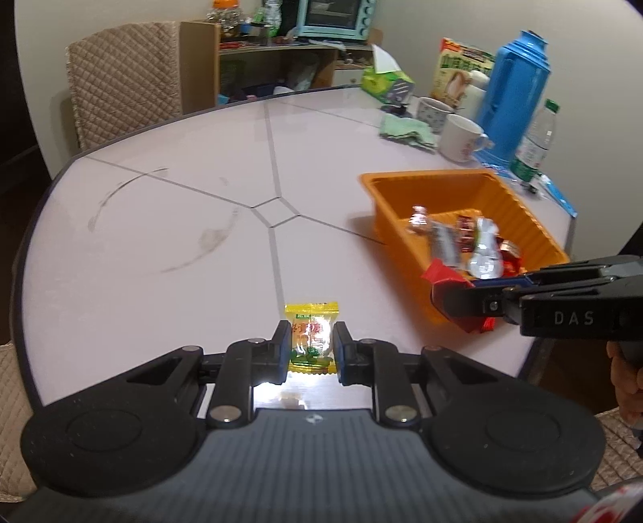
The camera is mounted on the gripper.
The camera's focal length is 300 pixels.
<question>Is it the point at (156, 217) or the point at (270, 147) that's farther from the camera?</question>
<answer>The point at (270, 147)</answer>
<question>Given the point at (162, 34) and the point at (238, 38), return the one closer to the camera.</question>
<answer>The point at (162, 34)</answer>
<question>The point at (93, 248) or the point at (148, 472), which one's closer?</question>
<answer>The point at (148, 472)</answer>
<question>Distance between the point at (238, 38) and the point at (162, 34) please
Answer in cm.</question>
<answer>~31.4 cm</answer>
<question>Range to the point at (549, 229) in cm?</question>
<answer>~48.6 cm</answer>
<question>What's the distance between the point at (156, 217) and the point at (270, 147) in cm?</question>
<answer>~24.3 cm</answer>
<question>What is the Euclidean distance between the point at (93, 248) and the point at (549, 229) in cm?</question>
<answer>~80.1 cm</answer>
